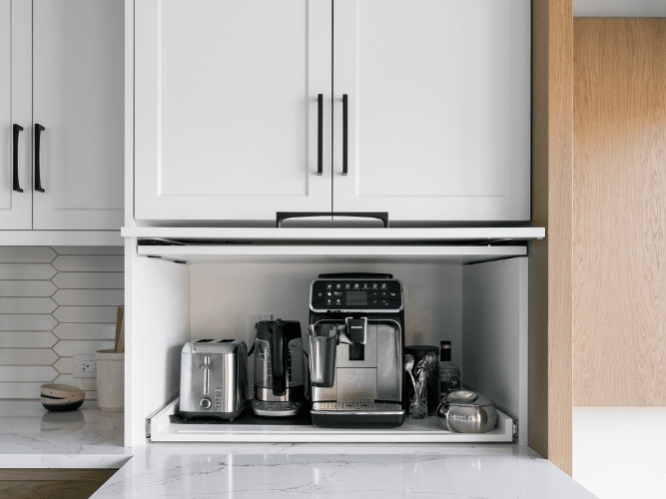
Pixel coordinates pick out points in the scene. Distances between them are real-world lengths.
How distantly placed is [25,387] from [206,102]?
126 cm

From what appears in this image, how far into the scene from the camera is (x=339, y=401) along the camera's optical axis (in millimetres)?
1377

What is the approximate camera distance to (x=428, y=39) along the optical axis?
1.24 meters

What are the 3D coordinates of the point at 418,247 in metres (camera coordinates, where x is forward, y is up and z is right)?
(1.25, 0.01, 0.21)

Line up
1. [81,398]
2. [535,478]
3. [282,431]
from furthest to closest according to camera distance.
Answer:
[81,398] → [282,431] → [535,478]

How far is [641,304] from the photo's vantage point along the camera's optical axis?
1.76 metres

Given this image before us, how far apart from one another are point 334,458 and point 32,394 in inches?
47.6

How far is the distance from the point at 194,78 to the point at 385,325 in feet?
2.65

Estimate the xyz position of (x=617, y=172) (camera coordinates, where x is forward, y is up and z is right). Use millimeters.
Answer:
(1761, 266, 976)

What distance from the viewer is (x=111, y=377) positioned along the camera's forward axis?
158 cm

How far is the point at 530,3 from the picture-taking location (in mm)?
1255

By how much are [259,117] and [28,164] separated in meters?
0.71

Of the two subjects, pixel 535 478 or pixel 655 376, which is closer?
pixel 535 478

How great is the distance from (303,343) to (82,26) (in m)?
1.13

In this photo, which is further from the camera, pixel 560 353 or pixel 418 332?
pixel 418 332

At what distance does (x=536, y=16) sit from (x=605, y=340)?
111 cm

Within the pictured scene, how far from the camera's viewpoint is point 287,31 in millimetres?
1232

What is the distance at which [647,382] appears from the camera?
1758mm

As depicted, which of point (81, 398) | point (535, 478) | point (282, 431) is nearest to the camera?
point (535, 478)

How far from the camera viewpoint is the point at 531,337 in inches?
49.0

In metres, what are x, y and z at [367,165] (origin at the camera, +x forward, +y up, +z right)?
(1.24, 0.21, 0.09)

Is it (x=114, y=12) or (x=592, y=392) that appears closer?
(x=114, y=12)

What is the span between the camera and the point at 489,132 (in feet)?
4.10
